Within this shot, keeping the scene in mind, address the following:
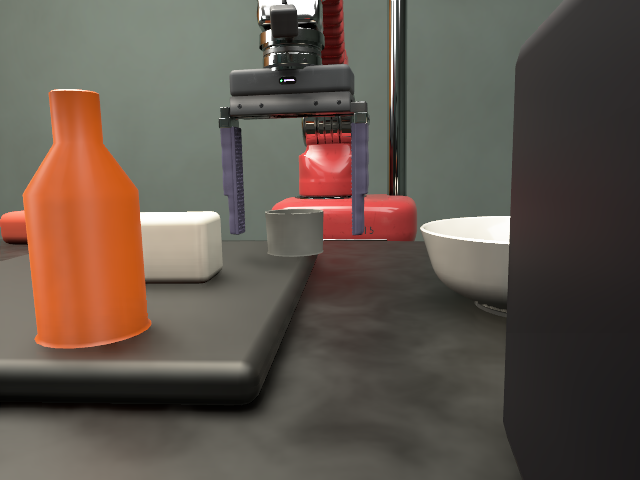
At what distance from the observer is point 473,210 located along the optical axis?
1.645 m

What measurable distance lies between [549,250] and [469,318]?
0.911 ft

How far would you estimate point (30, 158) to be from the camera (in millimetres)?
1913

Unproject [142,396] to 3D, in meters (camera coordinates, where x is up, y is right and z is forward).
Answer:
(-0.084, -0.095, 0.263)

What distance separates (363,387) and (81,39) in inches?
76.73

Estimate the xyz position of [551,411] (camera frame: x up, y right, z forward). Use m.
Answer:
(-0.050, 0.067, 0.142)

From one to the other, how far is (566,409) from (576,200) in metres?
0.055

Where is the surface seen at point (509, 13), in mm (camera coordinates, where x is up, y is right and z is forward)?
(711, 595, 1539)

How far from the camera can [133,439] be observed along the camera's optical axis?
235 millimetres

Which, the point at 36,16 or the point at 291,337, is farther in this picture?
the point at 36,16

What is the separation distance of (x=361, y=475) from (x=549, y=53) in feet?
0.563

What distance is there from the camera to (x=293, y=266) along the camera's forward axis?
517mm

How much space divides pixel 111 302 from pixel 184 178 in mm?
1584

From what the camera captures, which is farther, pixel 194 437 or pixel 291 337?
pixel 291 337

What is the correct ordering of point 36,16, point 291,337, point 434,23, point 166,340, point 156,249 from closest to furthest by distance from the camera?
point 166,340 < point 291,337 < point 156,249 < point 434,23 < point 36,16

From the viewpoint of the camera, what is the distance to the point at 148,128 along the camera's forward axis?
1.808 meters

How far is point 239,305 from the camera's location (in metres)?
0.372

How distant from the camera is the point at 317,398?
273mm

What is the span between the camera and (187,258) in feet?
1.432

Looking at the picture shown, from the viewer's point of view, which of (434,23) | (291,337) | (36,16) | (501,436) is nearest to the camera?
(501,436)

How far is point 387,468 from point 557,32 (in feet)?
0.573

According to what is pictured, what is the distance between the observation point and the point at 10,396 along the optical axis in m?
0.268

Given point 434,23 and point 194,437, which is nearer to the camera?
point 194,437
